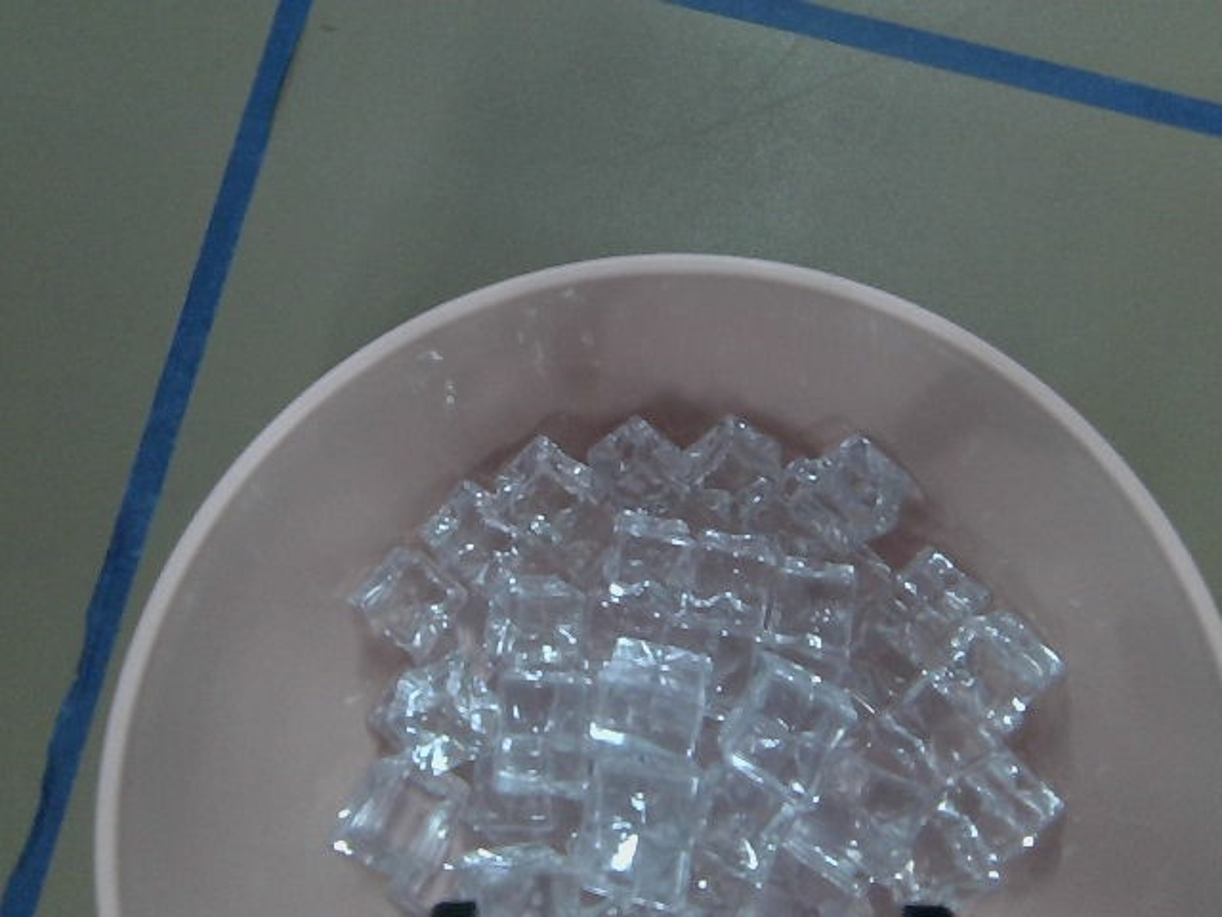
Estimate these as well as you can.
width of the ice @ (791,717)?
2.3 centimetres
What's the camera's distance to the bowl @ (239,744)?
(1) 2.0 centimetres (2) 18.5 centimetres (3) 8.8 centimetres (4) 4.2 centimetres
2
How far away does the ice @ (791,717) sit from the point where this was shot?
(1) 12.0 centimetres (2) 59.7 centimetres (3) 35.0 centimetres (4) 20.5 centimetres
4
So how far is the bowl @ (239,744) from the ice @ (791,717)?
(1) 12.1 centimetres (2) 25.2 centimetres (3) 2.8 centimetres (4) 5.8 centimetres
1
